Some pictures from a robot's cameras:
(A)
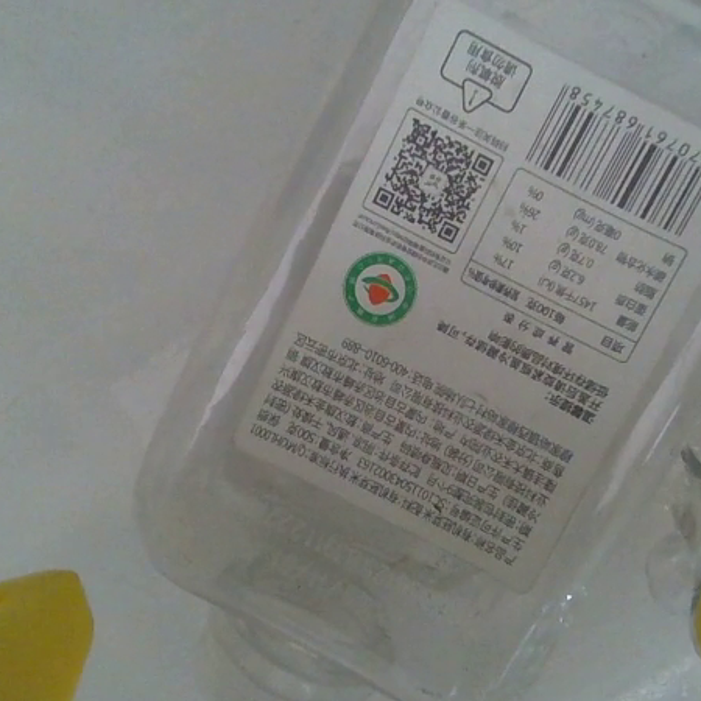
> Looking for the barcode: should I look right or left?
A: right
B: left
A: right
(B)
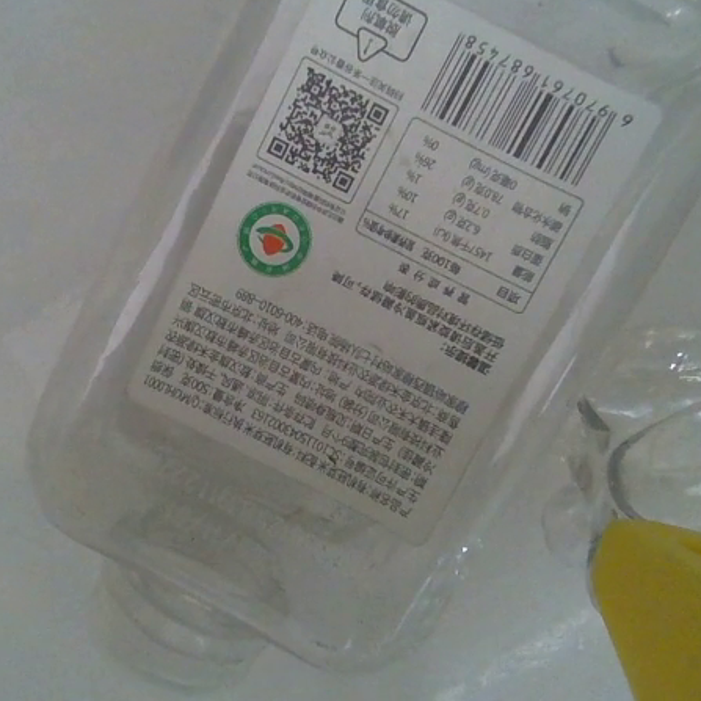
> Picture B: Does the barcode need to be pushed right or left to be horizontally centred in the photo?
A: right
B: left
B: left
